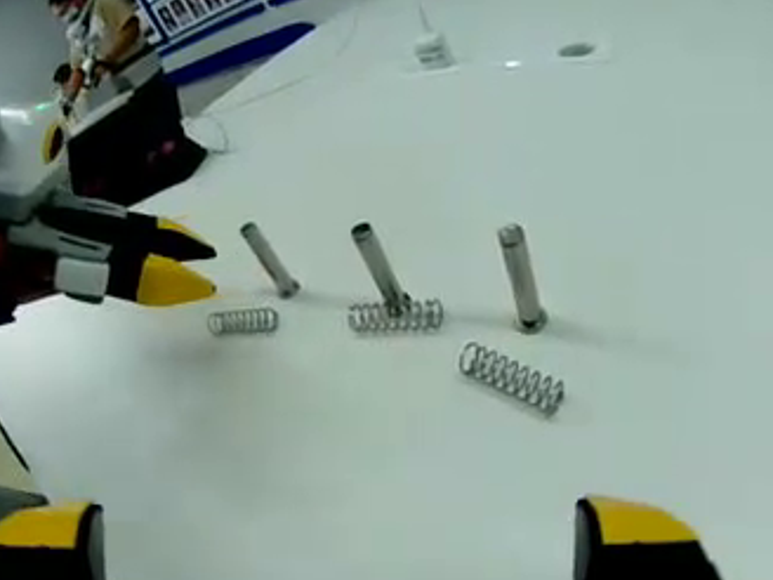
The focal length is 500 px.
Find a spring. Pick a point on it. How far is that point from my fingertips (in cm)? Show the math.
Where the fingertips would meet: at (355, 501), depth ≈ 12.5 cm
Spring: at (423, 314), depth ≈ 26.8 cm
Forward = object depth - fingertip depth = 26.8 - 12.5 = 14.3 cm
Right of the fingertips ≈ 4.1 cm
Down from the fingertips ≈ -4.0 cm
Total distance = sqrt(forward^2 + right^2 + down^2) = sqrt(14.3^2 + 4.1^2 + (-4.0)^2) = 15.4 cm
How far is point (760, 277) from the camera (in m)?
0.18
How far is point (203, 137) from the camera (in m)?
0.74
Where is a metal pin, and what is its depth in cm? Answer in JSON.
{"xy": [288, 286], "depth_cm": 33.3}
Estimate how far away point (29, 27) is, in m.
3.51
